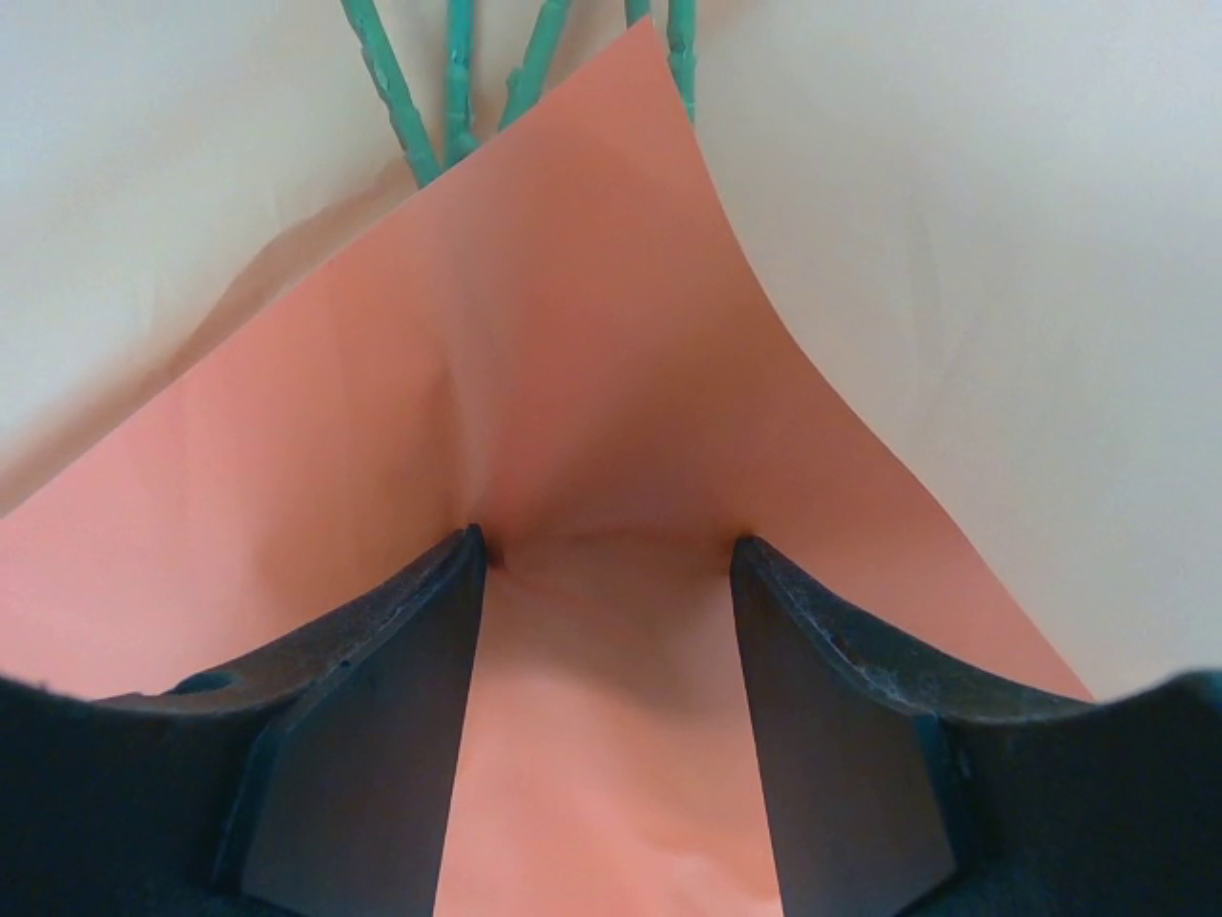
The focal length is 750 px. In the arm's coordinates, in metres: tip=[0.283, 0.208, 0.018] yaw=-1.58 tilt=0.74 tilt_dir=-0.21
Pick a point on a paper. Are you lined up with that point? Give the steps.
Paper: pixel (548, 358)
Going straight down, the gripper lands at: (604, 548)
Gap right in the picture ≈ -0.011 m
Gap up in the picture ≈ 0.038 m
Picture right, in the arm's axes = (cos(yaw), sin(yaw)) = (cos(-1.58), sin(-1.58)) = (-0.009, -1.000)
Picture up, in the arm's axes = (-sin(yaw), cos(yaw)) = (1.000, -0.009)
Move = gap right × picture right + gap up × picture up = -0.011 × (-0.009, -1.000) + 0.038 × (1.000, -0.009) = (0.038, 0.011) m
New position = tip + move = (0.283, 0.208) + (0.038, 0.011) = (0.321, 0.219) m
Distance to move = √(0.038² + 0.011²) = 0.040 m
Lined up (within 0.02 m)? 0.040 ≥ 0.02, so no
